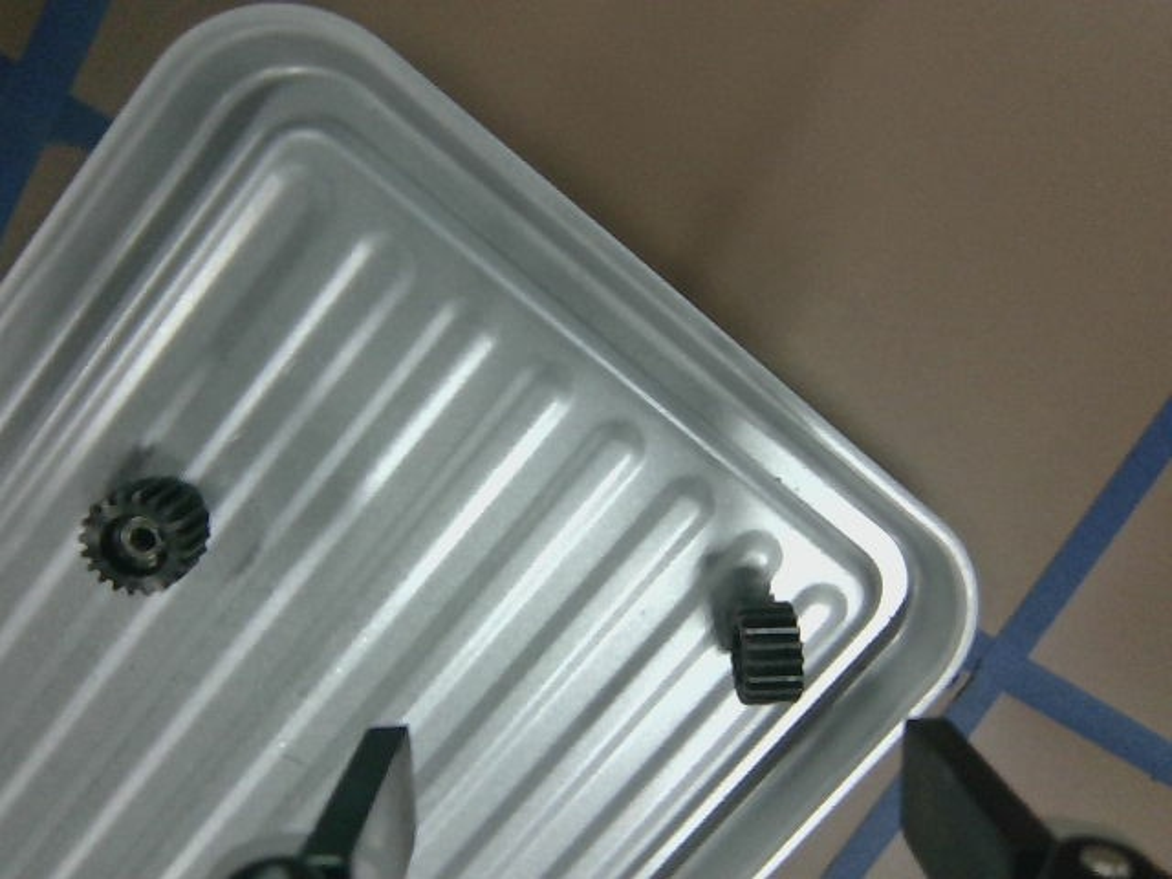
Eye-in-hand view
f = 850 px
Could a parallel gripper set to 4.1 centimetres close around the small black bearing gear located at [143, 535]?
yes
